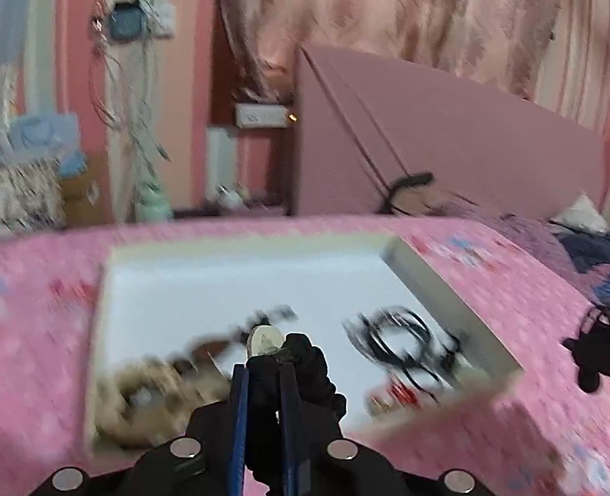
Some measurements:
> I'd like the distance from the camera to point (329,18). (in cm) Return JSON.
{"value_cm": 98.3}
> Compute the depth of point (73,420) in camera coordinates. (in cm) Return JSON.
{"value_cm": 20.4}
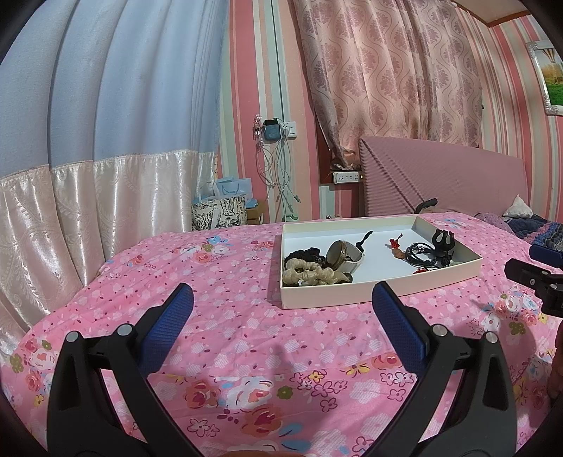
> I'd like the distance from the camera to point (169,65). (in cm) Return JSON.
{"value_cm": 49.0}
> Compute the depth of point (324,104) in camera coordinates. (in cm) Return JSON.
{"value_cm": 98.0}
